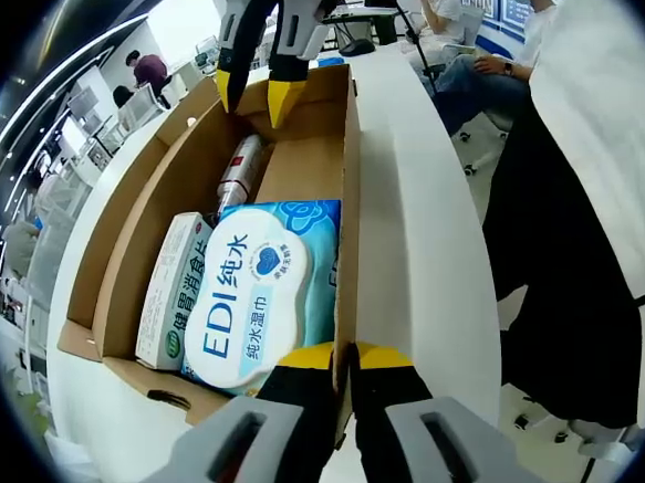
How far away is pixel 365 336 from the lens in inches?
6.13

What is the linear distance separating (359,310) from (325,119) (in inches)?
8.30

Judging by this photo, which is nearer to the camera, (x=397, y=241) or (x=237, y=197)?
(x=397, y=241)

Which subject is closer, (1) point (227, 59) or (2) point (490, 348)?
(2) point (490, 348)

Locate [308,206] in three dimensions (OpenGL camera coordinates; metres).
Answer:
(-0.010, 0.023, -0.154)

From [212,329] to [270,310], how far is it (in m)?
0.04

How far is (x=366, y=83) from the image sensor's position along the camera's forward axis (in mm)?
339

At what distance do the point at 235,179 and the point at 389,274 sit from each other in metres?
0.17

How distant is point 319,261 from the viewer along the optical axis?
0.437ft

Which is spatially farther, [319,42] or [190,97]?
[190,97]

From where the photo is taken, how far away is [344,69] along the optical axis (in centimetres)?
19.1

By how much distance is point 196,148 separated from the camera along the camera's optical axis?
194 millimetres

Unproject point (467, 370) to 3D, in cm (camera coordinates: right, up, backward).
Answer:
(10.0, -9.2, -12.3)

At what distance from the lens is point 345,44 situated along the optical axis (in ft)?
1.48

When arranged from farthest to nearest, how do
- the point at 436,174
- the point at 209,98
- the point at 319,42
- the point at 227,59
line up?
the point at 209,98
the point at 436,174
the point at 227,59
the point at 319,42

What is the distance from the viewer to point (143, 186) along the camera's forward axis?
0.850 ft

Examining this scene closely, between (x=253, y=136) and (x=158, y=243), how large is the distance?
0.562 feet

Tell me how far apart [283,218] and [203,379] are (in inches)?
4.50

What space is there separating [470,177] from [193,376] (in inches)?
54.83

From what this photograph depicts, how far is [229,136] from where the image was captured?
0.791 feet

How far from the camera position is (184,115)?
0.25 meters

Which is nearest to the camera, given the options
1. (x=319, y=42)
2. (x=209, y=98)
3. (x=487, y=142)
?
(x=319, y=42)

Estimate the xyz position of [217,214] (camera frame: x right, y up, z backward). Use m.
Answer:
(-0.101, 0.025, -0.209)
